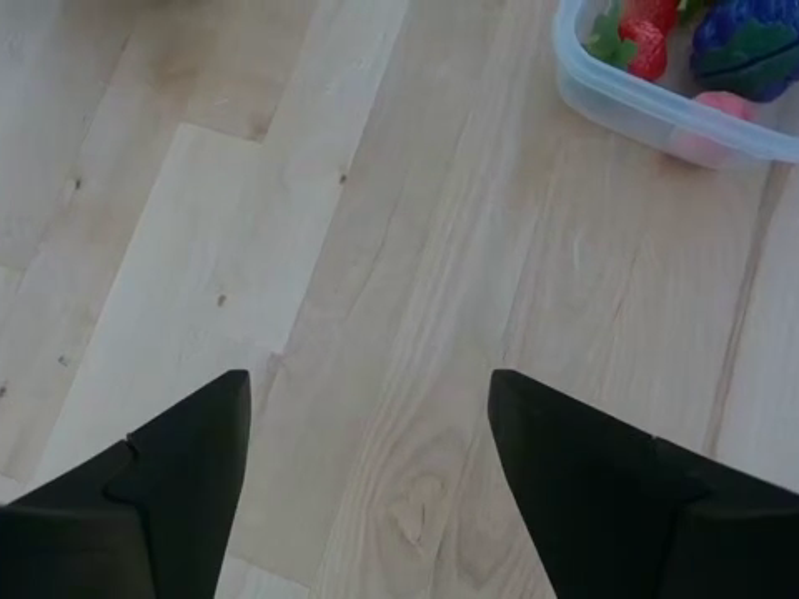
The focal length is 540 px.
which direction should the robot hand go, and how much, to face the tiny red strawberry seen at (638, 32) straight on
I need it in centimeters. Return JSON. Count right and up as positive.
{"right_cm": 12.9, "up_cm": 8.8}

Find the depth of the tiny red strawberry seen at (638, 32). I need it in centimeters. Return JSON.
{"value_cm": 23.8}

